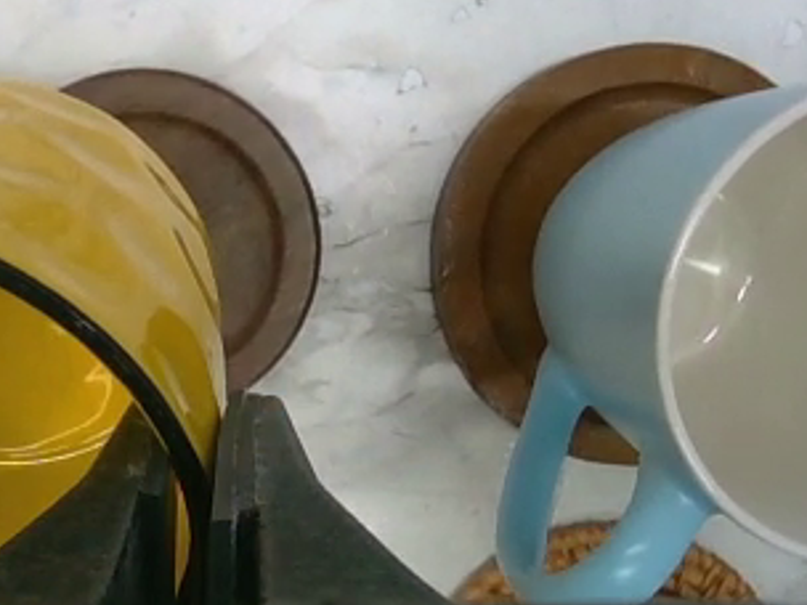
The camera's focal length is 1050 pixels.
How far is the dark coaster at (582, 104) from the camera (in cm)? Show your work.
Physical size ≈ 9.3 cm
Opposite edges: (447, 341), (668, 45)
Size in pixels = √((668 − 447)² + (341 − 45)²) = 369 px
Distance = focal length × physical size ÷ size in pixels = 1050 × 9.3 ÷ 369 = 26.5 cm
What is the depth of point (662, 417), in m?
0.171
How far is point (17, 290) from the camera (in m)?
0.110
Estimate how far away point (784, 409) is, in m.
0.231
